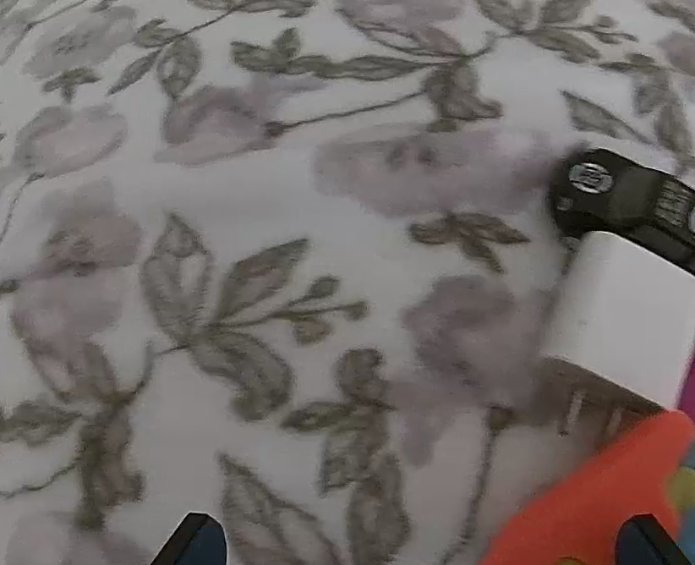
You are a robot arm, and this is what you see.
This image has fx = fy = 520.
### Tell me the distance from the camera to the surface at (509, 533).
11.7 cm

### In terms of depth, which comes first from the camera: the surface at (424, 7) or the surface at (270, 156)?
the surface at (270, 156)

### Give the depth of the surface at (508, 447) relative to the camera.
14.0 cm

### Quick one: depth of the surface at (564, 144)?
16.3 cm

### Is the separation between the surface at (246, 241) and the camera under 30 cm? (Y/N)
Y

### Is the surface at (325, 263) less than 40 cm out from the lens? (Y/N)
Y

